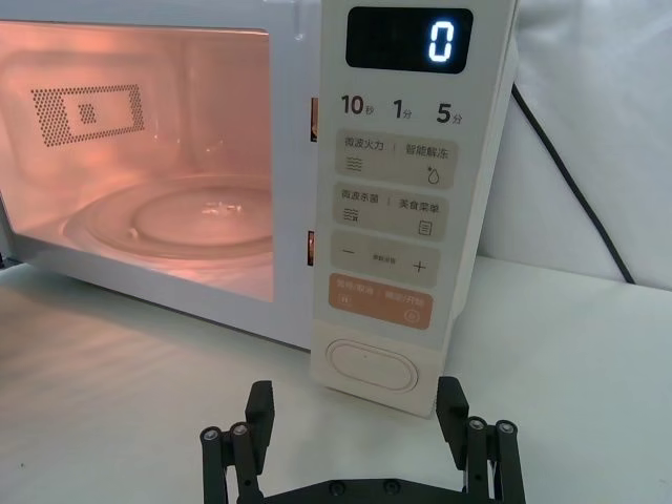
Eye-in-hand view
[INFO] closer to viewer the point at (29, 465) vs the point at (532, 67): the point at (29, 465)
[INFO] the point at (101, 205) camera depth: 0.454 m
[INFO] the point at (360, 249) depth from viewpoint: 0.220 m
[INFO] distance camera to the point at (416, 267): 0.212 m
